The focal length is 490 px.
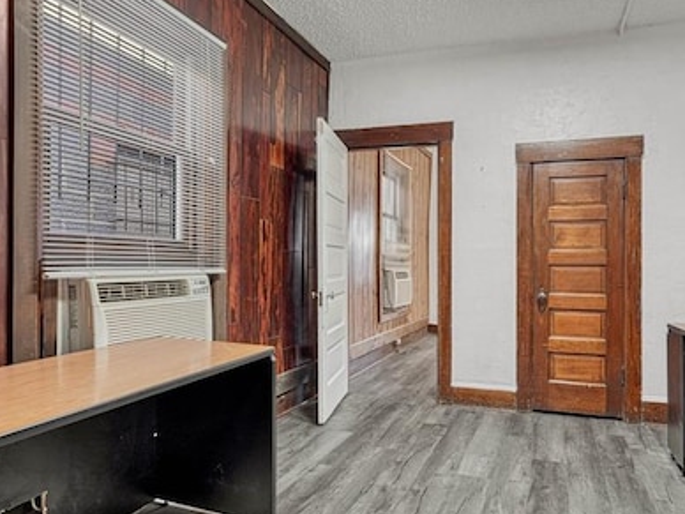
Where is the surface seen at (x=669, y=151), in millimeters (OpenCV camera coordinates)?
(2450, -791, 3447)

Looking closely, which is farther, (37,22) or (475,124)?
(475,124)

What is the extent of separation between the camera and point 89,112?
2332 mm

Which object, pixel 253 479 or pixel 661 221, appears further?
pixel 661 221

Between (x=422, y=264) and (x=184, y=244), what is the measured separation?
18.9 ft

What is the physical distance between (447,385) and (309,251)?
161cm

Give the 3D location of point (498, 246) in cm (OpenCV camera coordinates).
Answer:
(130, -8, 393)

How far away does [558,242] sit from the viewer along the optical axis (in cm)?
373

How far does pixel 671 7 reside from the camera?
327 centimetres

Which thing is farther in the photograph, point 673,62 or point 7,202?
point 673,62

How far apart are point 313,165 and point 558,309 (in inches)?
93.0

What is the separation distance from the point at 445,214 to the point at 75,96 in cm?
271

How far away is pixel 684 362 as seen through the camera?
7.99 feet

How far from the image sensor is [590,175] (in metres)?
3.66

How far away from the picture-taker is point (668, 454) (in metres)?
2.75

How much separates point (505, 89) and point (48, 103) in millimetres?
3161

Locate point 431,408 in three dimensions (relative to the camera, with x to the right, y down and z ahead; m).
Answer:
(0.74, 1.24, 3.92)

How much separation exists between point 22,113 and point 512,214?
10.4 feet

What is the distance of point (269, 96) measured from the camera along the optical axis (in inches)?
145

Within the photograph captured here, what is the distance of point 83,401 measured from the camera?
1455 mm

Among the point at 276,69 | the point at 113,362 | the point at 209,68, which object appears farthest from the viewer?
the point at 276,69

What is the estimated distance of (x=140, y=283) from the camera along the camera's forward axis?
2.53 m

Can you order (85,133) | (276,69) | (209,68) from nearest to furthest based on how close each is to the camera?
1. (85,133)
2. (209,68)
3. (276,69)
